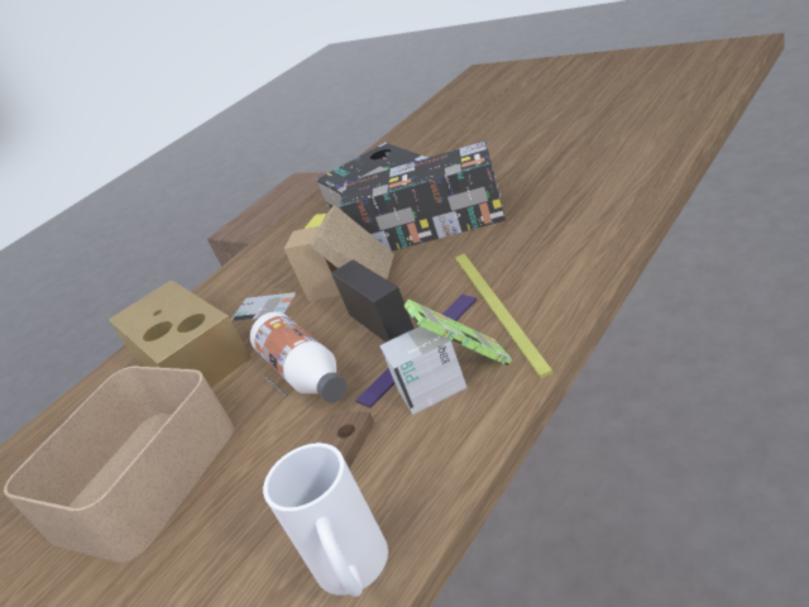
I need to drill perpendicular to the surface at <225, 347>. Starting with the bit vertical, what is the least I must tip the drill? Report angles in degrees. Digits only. 90
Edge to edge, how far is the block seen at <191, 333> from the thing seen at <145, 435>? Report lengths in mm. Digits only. 15
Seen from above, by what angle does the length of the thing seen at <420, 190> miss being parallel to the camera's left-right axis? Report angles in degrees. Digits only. 1
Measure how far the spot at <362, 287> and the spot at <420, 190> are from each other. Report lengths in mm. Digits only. 207
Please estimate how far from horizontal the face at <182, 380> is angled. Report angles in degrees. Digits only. 90
